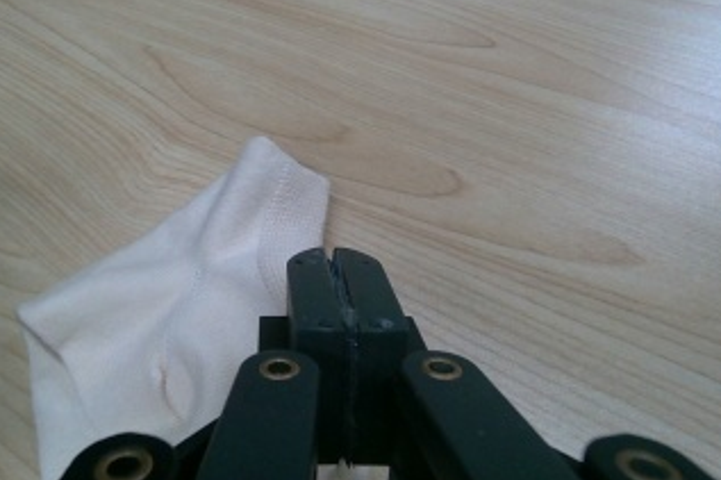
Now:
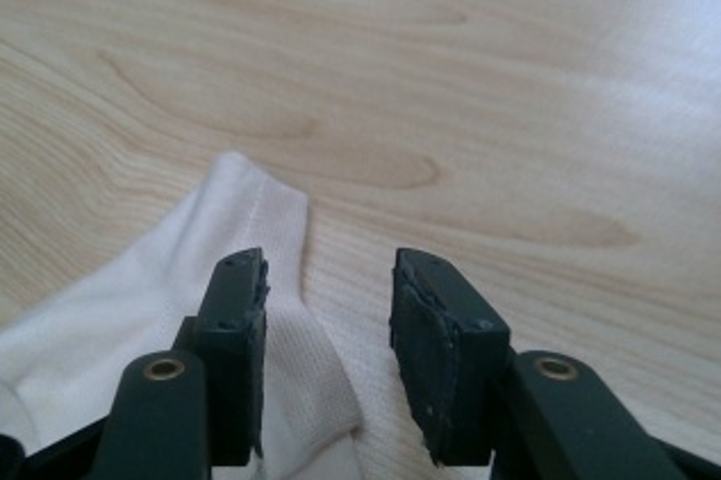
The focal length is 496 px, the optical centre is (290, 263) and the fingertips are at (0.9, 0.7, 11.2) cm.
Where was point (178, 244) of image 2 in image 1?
[208, 217]
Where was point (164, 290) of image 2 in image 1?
[195, 257]
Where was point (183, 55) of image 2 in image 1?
[224, 57]
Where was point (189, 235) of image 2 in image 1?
[219, 208]
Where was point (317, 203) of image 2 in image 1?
[344, 203]
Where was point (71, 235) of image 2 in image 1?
[109, 216]
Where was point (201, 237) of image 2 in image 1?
[230, 209]
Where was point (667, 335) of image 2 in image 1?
[664, 350]
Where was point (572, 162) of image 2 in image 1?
[586, 185]
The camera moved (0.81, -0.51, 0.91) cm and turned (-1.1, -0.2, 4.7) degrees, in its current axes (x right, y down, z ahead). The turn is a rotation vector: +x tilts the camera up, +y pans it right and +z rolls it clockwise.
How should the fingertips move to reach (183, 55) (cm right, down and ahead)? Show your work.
Match in image 1: (224, 57)
Lens distortion: small
With the camera's turn undone = (224, 57) rotated by (1.1, 0.2, -4.7) degrees = (208, 52)
Disparity in x = 208 − 183 = 25 px
Pixels from centre = 208 − 290 = -82 px
Depth = (focal length × move right − pixels from centre × move ahead) / disparity = (496 × 0.81 − (-82) × 0.91) / 25 = (401.76 − (-74.62)) / 25 = 476.38 / 25 = 19.1 cm
Right of the camera = (x − centre x) × depth / focal length = (183 − 290) × 19.1 / 496 = -4.1 cm
Down from the camera = (y − centre y) × depth / focal length = (55 − 263) × 19.1 / 496 = -8.0 cm
From the fingertips = (right, down, depth) − fingertips = (-4.1, -8.0, 19.1) − (0.9, 0.7, 11.2) = (-5.0, -8.7, 7.9) cm
Between the fingers? no
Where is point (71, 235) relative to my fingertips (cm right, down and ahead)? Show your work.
Match in image 1: (109, 216)
Lens distortion: small
With the camera's turn undone = (109, 216) rotated by (1.1, 0.2, -4.7) degrees = (107, 221)
Disparity in x = 107 − 71 = 36 px
Pixels from centre = 107 − 290 = -183 px
Depth = (focal length × move right − pixels from centre × move ahead) / disparity = (496 × 0.81 − (-183) × 0.91) / 36 = (401.76 − (-166.53)) / 36 = 568.29 / 36 = 15.8 cm
Right of the camera = (x − centre x) × depth / focal length = (71 − 290) × 15.8 / 496 = -7.0 cm
Down from the camera = (y − centre y) × depth / focal length = (235 − 263) × 15.8 / 496 = -0.9 cm
From the fingertips = (right, down, depth) − fingertips = (-7.0, -0.9, 15.8) − (0.9, 0.7, 11.2) = (-7.9, -1.6, 4.6) cm
Between the fingers? no
